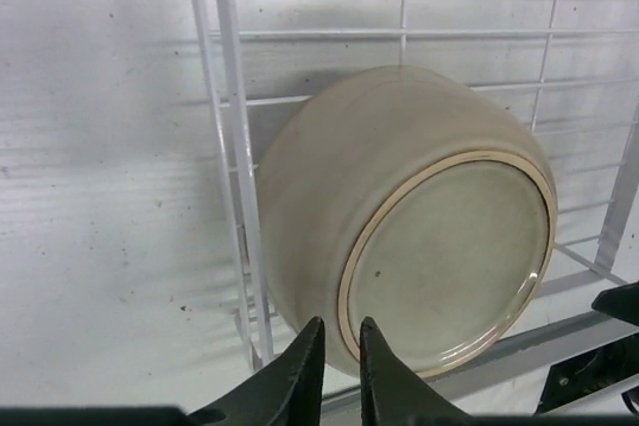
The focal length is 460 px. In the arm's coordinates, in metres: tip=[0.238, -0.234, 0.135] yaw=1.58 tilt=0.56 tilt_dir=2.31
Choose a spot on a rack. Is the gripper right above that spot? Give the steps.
Rack: at (555, 48)
Spot straight below the gripper: (308, 308)
Error right in the picture ~ 0.200 m
Error up in the picture ~ 0.085 m
Picture right, in the arm's axes = (cos(yaw), sin(yaw)) = (cos(1.58), sin(1.58)) = (-0.009, 1.000)
Picture up, in the arm's axes = (-sin(yaw), cos(yaw)) = (-1.000, -0.009)
Move = error right * picture right + error up * picture up = 0.200 * (-0.009, 1.000) + 0.085 * (-1.000, -0.009) = (-0.087, 0.199) m
New position = tip + move = (0.238, -0.234) + (-0.087, 0.199) = (0.151, -0.035) m
Distance to move = sqrt((-0.087)**2 + 0.199**2) = 0.217 m
Lined up (within 0.02 m)? 0.217 >= 0.02, so no
